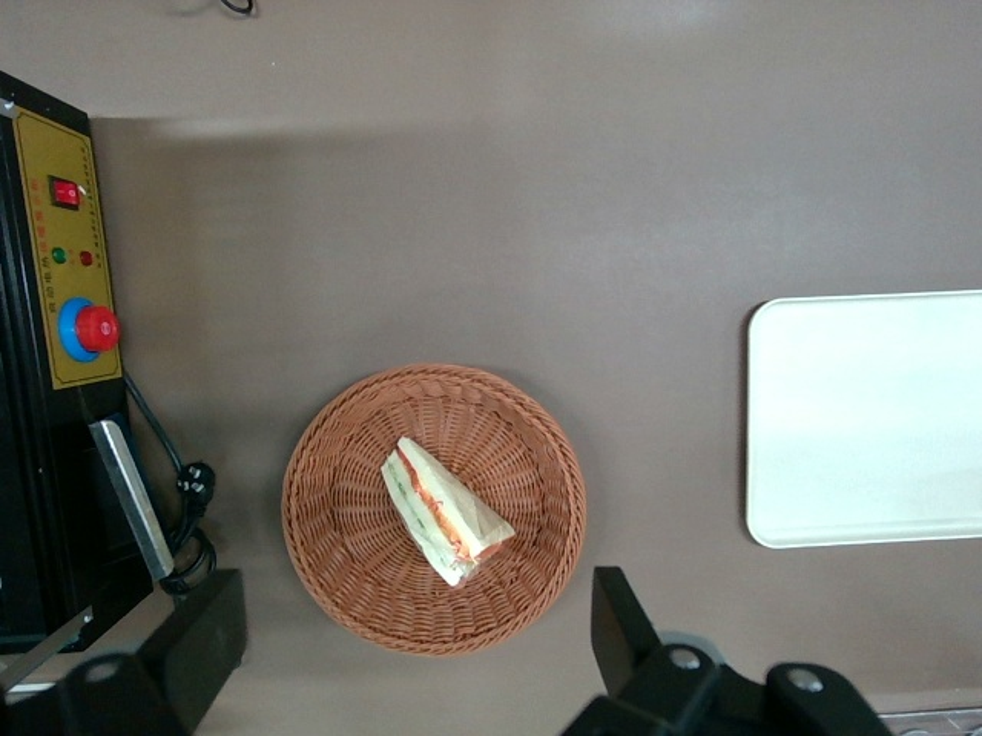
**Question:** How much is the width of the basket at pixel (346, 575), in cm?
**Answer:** Around 29.3 centimeters.

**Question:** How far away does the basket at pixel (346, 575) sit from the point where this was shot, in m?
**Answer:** Around 0.611 meters.

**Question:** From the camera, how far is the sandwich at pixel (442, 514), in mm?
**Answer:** Around 529 millimeters.

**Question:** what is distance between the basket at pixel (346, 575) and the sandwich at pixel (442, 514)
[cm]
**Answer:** Around 15.9 centimeters.

